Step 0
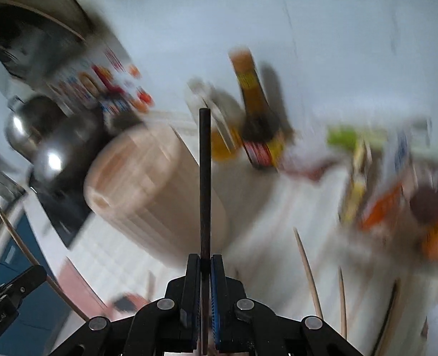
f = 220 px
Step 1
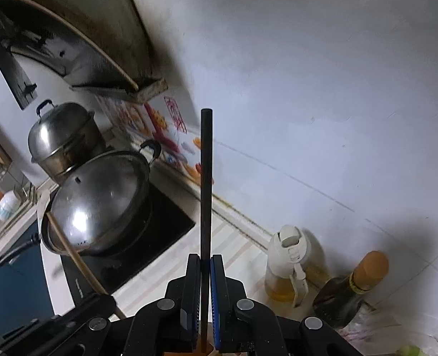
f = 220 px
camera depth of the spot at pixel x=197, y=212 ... 578 millimetres
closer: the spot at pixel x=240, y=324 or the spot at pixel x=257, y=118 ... The spot at pixel x=240, y=324
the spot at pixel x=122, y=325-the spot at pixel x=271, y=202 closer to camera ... The spot at pixel x=122, y=325
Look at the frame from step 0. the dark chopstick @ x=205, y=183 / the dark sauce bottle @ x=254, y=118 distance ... 281 millimetres
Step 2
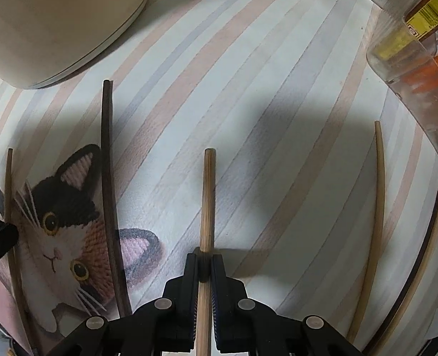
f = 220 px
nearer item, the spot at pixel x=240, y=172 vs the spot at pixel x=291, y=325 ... The spot at pixel x=291, y=325
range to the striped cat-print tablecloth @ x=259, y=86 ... 130 millimetres
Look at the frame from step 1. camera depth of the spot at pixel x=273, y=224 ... 398 millimetres
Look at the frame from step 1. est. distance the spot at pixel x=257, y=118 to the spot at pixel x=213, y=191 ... 301 millimetres
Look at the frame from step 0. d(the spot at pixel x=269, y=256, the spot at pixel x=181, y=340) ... 315 millimetres
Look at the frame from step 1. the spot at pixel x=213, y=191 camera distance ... 537 millimetres
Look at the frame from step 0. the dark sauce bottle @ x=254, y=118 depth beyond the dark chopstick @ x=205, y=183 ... 252 millimetres
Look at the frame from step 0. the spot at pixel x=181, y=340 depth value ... 55 millimetres
